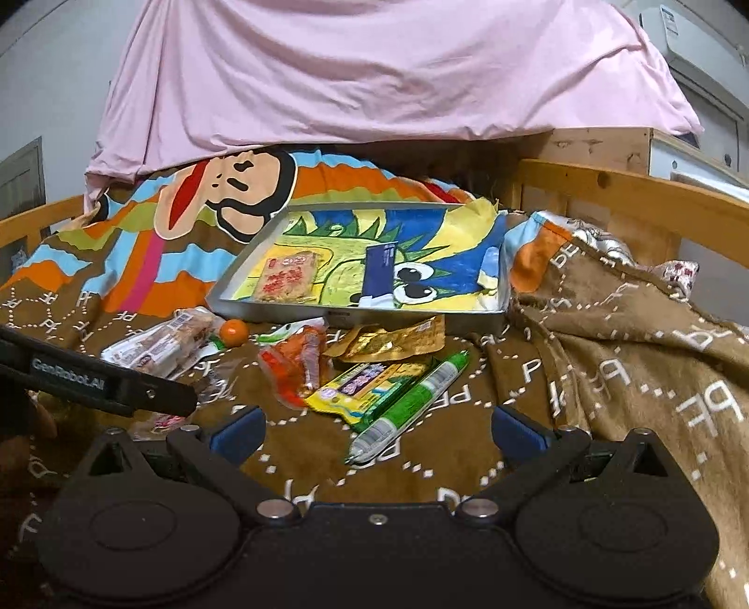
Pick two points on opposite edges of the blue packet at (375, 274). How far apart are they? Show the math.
Physical size ≈ 3.8 cm
Edges: (364, 274), (394, 275)
Apparent size = √((394 − 364)² + (275 − 274)²) = 30 px
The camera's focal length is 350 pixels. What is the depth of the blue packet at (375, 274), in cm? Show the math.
Depth = focal length × physical size ÷ apparent size = 350 × 3.8 ÷ 30 = 44.3 cm
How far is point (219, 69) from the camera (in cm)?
67.7
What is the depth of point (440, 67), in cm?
53.9
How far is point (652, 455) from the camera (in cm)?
6.6
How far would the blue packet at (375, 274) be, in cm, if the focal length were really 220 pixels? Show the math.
Depth = focal length × physical size ÷ apparent size = 220 × 3.8 ÷ 30 = 27.9 cm
